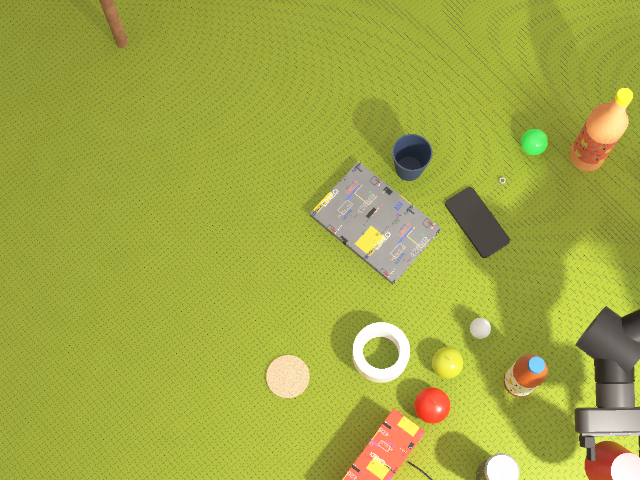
- Measure how far the book at (375, 222) and the bottle at (525, 375) are from each other.
A: 0.7 meters B: 0.2 meters C: 0.5 meters D: 0.3 meters
- C
- Estimate how far from the lens the cup at (411, 156) is.
A: 3.9 meters B: 1.3 meters C: 2.3 meters
- C
- distance from the spot at pixel (426, 220) to the coaster at (287, 376)?
A: 0.4 meters B: 0.3 meters
- A
- what depth is the coaster at (287, 376) at
A: 2.1 meters B: 3.4 meters C: 1.3 meters
- A
- Need depth of the book at (375, 222) from the camera.
A: 1.2 meters B: 4.2 meters C: 2.2 meters
- C
- depth from camera for the bottle at (525, 375)
A: 1.0 meters B: 2.0 meters
- B
- If I'm looking through this camera, how far away is the spot at pixel (150, 395)?
A: 2.1 meters B: 4.4 meters
- A
- What's the depth of the spot at pixel (386, 212) in this frame?
A: 0.3 meters B: 2.2 meters C: 1.2 meters D: 0.6 meters
- B
